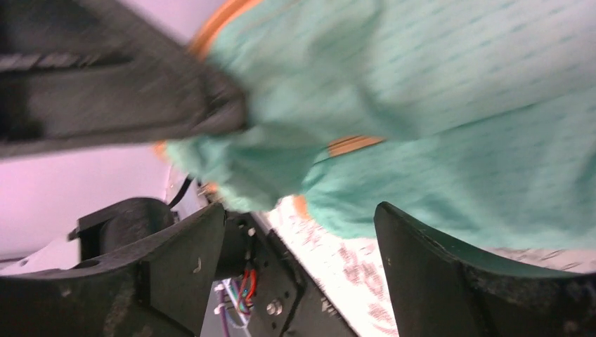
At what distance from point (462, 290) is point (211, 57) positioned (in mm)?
94

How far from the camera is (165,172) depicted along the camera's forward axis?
0.582 m

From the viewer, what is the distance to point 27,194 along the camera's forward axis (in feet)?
1.540

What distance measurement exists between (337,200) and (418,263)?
12.0 centimetres

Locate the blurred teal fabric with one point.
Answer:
(436,105)

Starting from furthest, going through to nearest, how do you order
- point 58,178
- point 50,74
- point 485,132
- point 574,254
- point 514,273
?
1. point 58,178
2. point 485,132
3. point 574,254
4. point 50,74
5. point 514,273

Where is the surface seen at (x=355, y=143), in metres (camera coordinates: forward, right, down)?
(0.194, 0.035, -0.018)

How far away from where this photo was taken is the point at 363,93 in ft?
0.352

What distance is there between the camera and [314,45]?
0.098 m

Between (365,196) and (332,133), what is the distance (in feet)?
0.317

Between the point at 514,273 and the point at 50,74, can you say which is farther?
the point at 50,74

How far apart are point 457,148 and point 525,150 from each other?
0.100 ft

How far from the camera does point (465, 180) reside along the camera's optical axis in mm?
154

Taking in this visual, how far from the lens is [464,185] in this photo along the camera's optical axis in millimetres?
153

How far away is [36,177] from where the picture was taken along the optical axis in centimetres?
46.6

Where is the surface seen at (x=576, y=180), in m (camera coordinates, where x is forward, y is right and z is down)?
(0.122, 0.112, 0.003)

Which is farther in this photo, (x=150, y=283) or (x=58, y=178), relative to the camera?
(x=58, y=178)

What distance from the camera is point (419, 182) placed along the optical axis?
172mm
